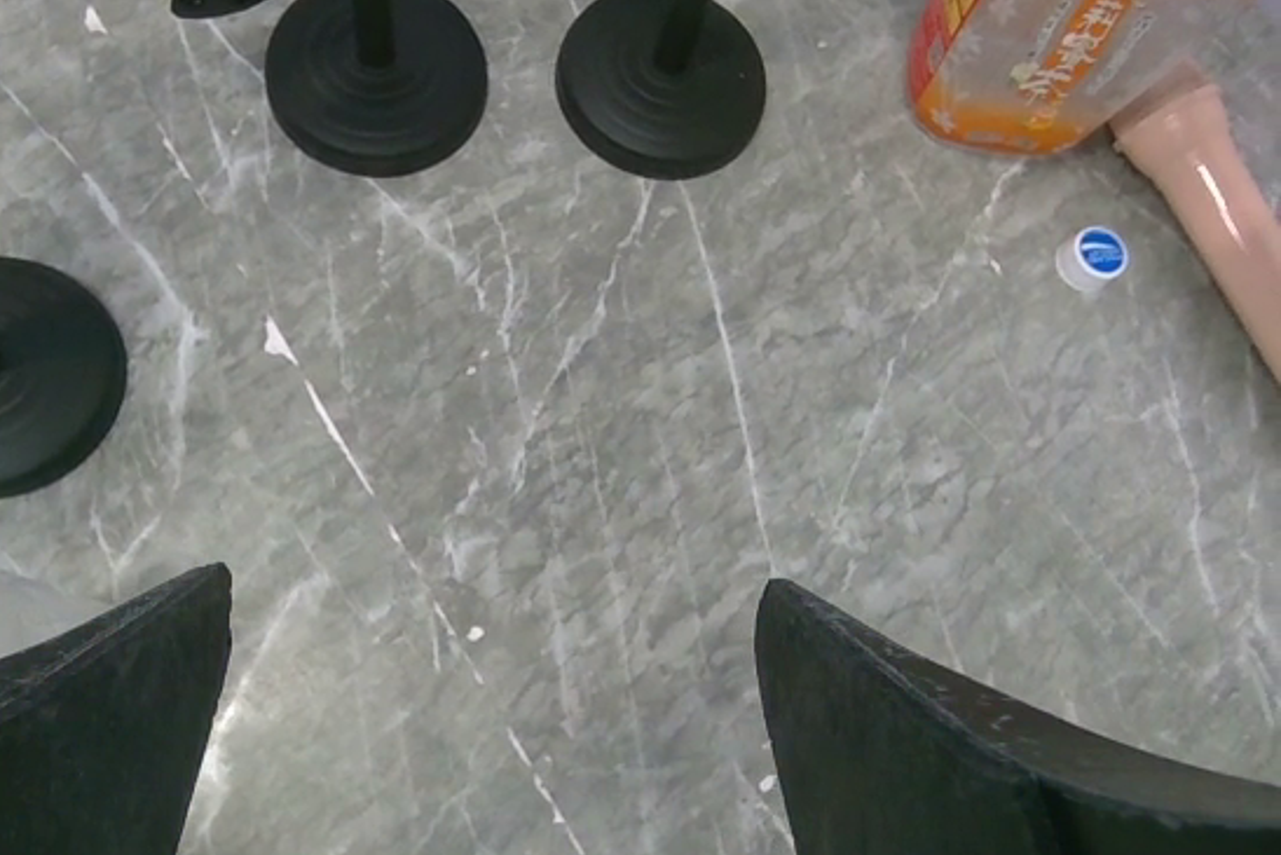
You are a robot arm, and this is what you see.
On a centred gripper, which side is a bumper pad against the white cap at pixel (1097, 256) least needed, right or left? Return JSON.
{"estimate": "left"}

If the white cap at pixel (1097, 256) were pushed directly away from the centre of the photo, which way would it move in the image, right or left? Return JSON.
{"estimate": "right"}

